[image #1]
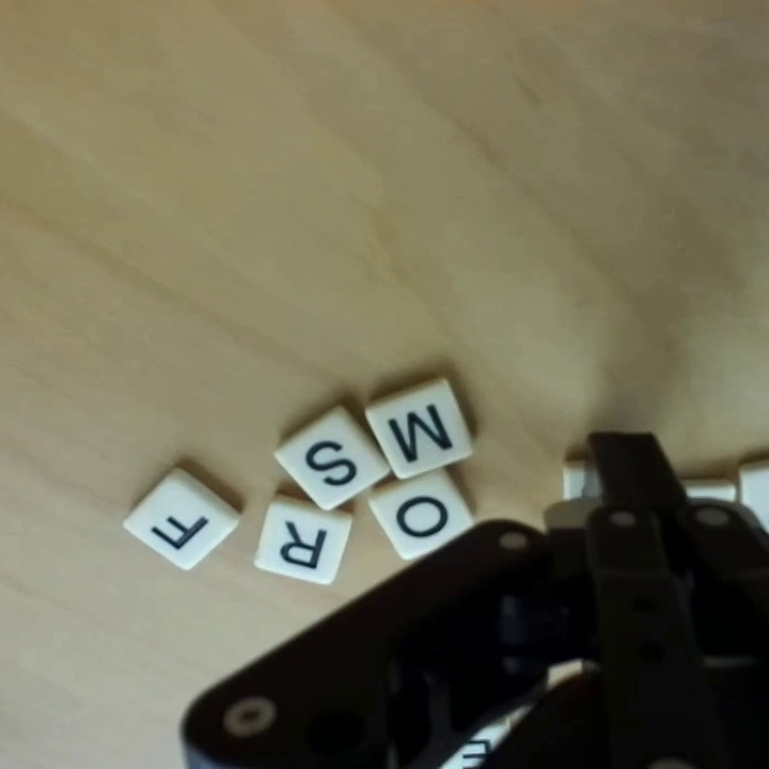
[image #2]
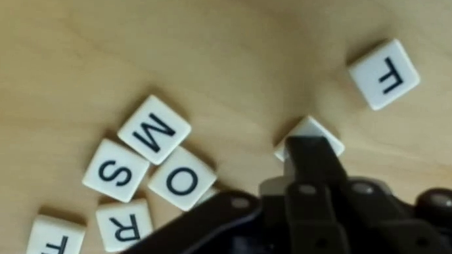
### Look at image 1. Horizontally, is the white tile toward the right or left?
left

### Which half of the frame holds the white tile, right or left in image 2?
left

